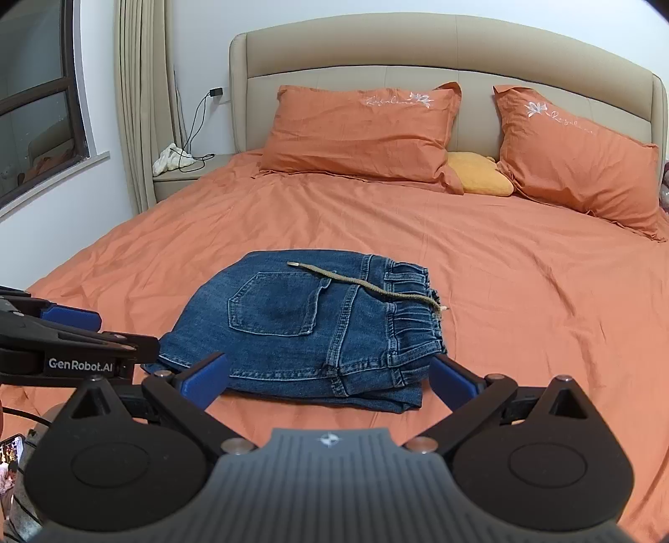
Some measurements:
For the spot at pixel (218, 269) versus the spot at pixel (221, 428), the deeper object is the spot at pixel (218, 269).
The range from the camera to the spot at pixel (247, 285) is forty-four centimetres.
Measured from the camera, the spot at pixel (351, 60) is one hundred two centimetres away.
The estimated depth of the spot at pixel (194, 171) from the camera is one hundred thirty-six centimetres.
Weighing the spot at pixel (476, 107) against the spot at pixel (296, 412) for camera distance, the nearer is the spot at pixel (296, 412).
distance from the spot at pixel (221, 428) to the spot at pixel (218, 269) is roughly fifty-two centimetres
